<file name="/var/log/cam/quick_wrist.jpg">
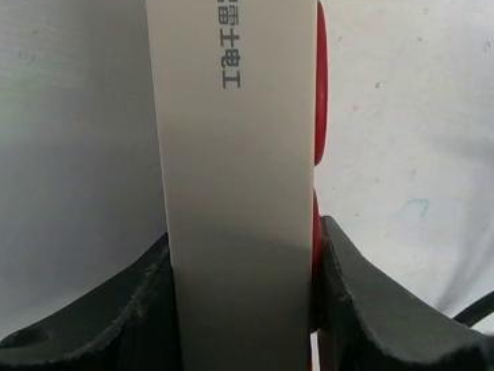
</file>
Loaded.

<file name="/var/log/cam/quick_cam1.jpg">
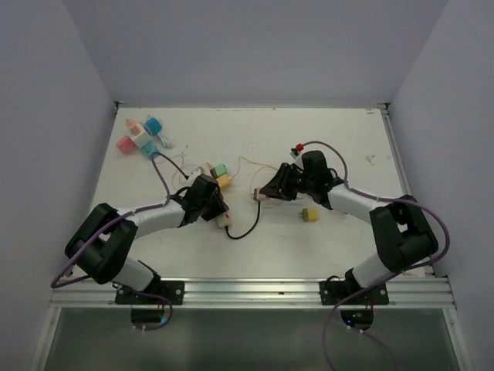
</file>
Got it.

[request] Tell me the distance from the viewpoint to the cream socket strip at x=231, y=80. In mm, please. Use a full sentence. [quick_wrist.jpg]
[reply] By my estimate, the cream socket strip at x=231, y=80 is 90 millimetres from the camera.
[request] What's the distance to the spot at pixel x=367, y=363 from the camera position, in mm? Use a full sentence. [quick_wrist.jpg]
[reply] The spot at pixel x=367, y=363 lies at roughly 65 millimetres from the camera.
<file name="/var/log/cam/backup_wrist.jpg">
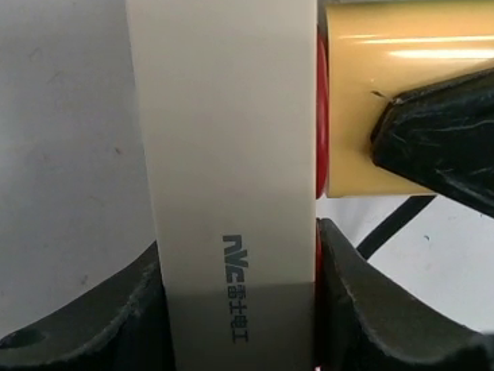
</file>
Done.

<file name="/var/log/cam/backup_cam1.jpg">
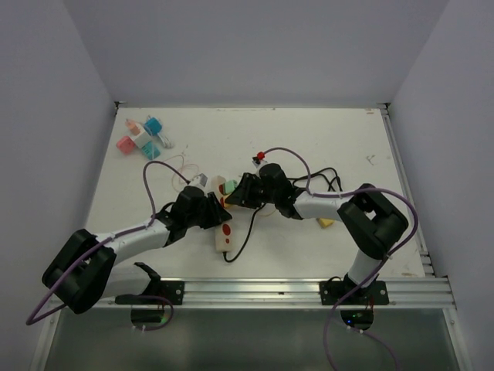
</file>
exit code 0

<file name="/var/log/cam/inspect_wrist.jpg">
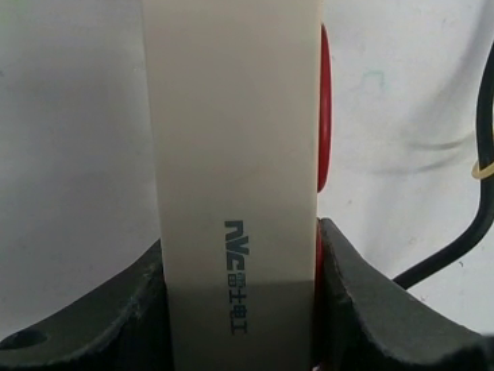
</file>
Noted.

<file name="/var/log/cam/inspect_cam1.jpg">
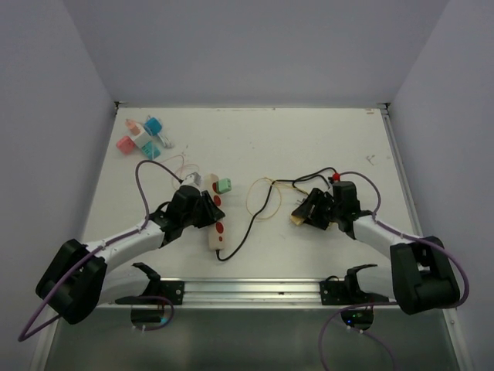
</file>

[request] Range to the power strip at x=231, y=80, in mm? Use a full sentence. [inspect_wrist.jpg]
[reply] From where the picture was taken, the power strip at x=231, y=80 is about 83 millimetres away.
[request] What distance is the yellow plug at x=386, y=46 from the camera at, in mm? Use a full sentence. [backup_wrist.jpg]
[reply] Looking through the camera, the yellow plug at x=386, y=46 is about 92 millimetres away.
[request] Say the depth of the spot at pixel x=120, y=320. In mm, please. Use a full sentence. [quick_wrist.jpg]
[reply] The range from the camera to the spot at pixel x=120, y=320 is 84 millimetres.
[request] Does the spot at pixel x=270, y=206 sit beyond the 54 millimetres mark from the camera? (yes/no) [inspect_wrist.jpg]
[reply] Yes
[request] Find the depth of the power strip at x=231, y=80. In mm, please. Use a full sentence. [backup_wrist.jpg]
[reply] The power strip at x=231, y=80 is at a depth of 83 millimetres.
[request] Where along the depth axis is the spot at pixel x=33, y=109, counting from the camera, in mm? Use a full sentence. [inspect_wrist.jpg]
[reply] By my estimate, the spot at pixel x=33, y=109 is 152 millimetres from the camera.
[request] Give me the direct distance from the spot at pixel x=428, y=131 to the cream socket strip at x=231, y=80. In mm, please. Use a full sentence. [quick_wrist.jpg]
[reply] Going straight from the spot at pixel x=428, y=131 to the cream socket strip at x=231, y=80 covers 111 millimetres.
